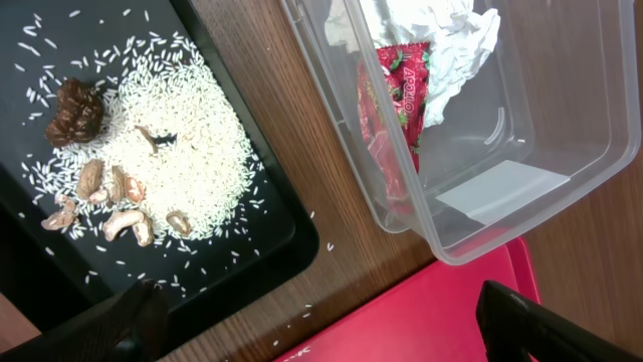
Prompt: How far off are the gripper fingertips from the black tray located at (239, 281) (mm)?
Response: 198 mm

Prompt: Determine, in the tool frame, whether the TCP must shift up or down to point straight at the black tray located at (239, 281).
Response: down

